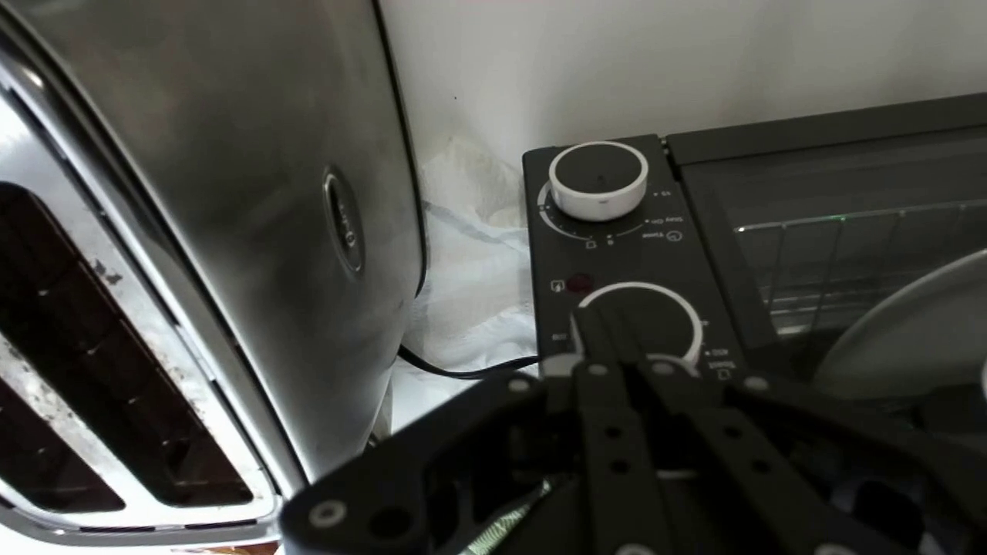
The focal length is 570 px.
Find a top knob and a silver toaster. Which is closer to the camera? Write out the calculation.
Top knob: at (597, 170), depth ≈ 24.1 cm
Silver toaster: at (213, 240), depth ≈ 14.3 cm
Comparison: 14.3 < 24.1
Answer: silver toaster
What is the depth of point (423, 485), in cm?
9.3
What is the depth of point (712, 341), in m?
0.19
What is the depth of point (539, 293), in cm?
21.8
